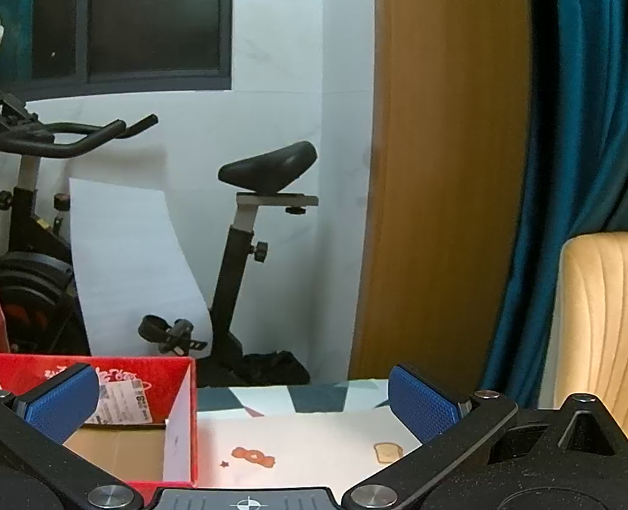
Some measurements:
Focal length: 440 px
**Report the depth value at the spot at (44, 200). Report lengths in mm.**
Roughly 1197 mm.

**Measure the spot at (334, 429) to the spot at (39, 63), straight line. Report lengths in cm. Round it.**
Roughly 173 cm.

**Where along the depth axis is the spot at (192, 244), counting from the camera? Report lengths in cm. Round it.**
Roughly 157 cm.

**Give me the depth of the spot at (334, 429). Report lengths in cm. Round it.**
Roughly 71 cm.

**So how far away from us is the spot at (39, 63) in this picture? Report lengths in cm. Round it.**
Roughly 145 cm.

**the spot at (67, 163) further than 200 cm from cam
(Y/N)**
N.

